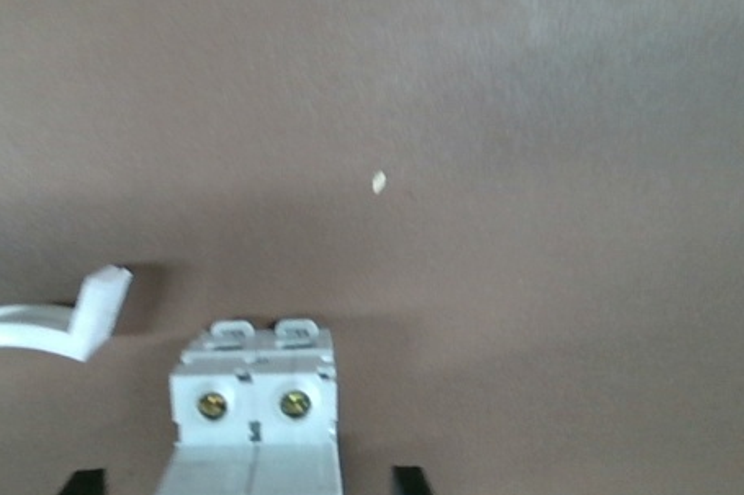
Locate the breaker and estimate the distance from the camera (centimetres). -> (250, 438), 13.6 cm
